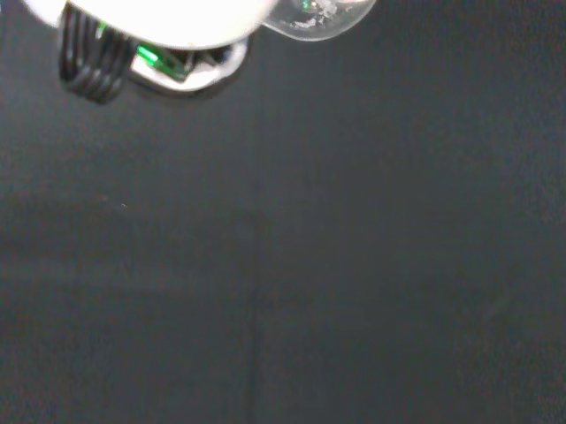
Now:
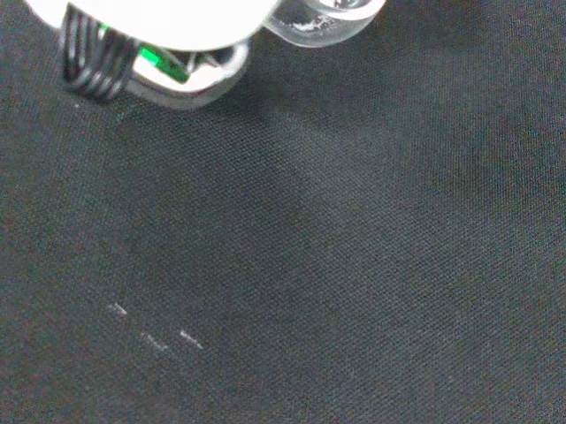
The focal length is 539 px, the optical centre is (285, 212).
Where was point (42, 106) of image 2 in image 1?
[79, 143]
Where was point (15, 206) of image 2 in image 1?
[74, 171]
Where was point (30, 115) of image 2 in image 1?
[76, 146]
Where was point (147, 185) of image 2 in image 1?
[112, 165]
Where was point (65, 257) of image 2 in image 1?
[90, 184]
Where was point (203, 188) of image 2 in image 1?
[129, 166]
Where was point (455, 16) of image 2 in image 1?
[214, 112]
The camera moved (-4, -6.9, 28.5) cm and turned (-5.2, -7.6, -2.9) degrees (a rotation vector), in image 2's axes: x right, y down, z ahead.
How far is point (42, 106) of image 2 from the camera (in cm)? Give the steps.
Match in image 1: (79, 143)
Lens distortion: small
Without the rotation = (79, 143) rotated by (5.2, 7.6, 2.9) degrees = (160, 88)
Shift in x = 160 - 42 = 118 px
Pixels from centre = 160 - 285 = -125 px
Depth = (focal length * move right - pixels from centre * move ahead) / shift = (539 * (-4) - (-125) * 28.5) / 118 = (-2156 - (-3562.5)) / 118 = 1406.5 / 118 = 11.9 cm
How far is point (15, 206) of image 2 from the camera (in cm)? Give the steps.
Match in image 1: (74, 171)
Lens distortion: small
Without the rotation = (74, 171) rotated by (5.2, 7.6, 2.9) degrees = (154, 115)
Shift in x = 154 - 15 = 139 px
Pixels from centre = 154 - 285 = -131 px
Depth = (focal length * move right - pixels from centre * move ahead) / shift = (539 * (-4) - (-131) * 28.5) / 139 = (-2156 - (-3733.5)) / 139 = 1577.5 / 139 = 11.3 cm
